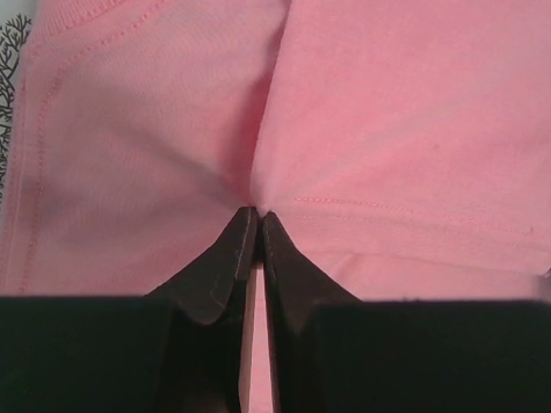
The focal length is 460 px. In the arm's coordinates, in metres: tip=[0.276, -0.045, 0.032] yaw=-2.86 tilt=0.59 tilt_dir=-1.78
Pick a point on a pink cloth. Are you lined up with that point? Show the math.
Pink cloth: pixel (390, 65)
Spot straight below the gripper: (246, 203)
Error right in the picture ~ 0.052 m
Error up in the picture ~ 0.046 m
Picture right, in the arm's axes = (cos(yaw), sin(yaw)) = (cos(-2.86), sin(-2.86)) = (-0.961, -0.278)
Picture up, in the arm's axes = (-sin(yaw), cos(yaw)) = (0.278, -0.961)
Move = error right * picture right + error up * picture up = 0.052 * (-0.961, -0.278) + 0.046 * (0.278, -0.961) = (-0.037, -0.059) m
New position = tip + move = (0.276, -0.045) + (-0.037, -0.059) = (0.239, -0.104) m
Distance to move = sqrt((-0.037)**2 + (-0.059)**2) = 0.070 m
Lined up (within 0.02 m)? 0.070 >= 0.02, so no
